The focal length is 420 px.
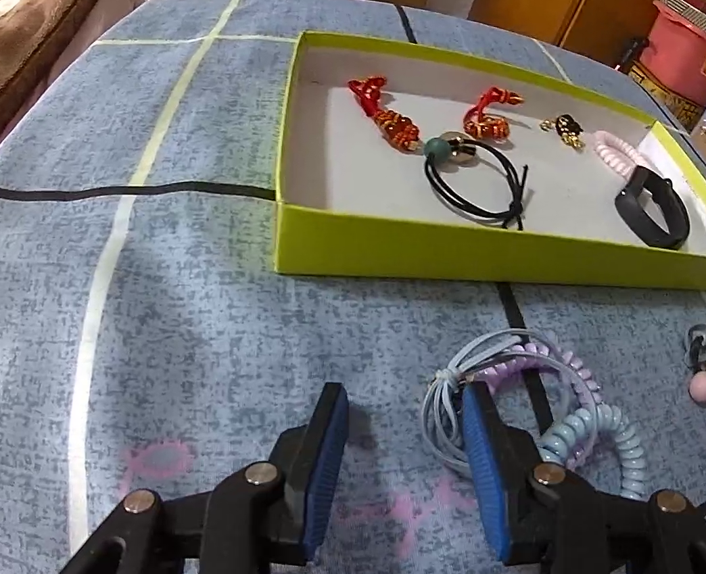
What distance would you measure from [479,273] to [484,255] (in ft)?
0.041

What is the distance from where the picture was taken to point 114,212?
0.150 meters

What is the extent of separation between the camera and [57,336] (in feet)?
0.385

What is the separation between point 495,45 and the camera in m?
0.321

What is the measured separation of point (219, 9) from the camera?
11.28 inches

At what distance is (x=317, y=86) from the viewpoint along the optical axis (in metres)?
0.223

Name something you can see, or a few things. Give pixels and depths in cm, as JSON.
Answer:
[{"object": "pink bead", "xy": [703, 387], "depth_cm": 13.8}, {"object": "green bead", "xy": [437, 151], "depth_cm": 18.9}, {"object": "gold-and-black charm", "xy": [568, 130], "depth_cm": 23.3}, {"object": "green-walled tray", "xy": [477, 251], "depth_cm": 14.0}]

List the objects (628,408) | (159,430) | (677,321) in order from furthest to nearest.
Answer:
(677,321), (628,408), (159,430)

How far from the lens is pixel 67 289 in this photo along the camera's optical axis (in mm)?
127

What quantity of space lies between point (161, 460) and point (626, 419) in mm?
148

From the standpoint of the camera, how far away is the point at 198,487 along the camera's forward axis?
103 mm

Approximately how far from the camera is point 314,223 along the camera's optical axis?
0.127m

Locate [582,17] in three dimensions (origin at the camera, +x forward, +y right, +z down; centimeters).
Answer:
(79.9, 57.8, -71.9)

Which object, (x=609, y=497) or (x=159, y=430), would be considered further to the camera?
(x=159, y=430)

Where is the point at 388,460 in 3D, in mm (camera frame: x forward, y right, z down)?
(118, 10, 52)

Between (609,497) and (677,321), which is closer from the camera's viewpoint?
(609,497)

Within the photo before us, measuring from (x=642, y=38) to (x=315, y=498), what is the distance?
1.280m

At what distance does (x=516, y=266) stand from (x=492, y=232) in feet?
0.085
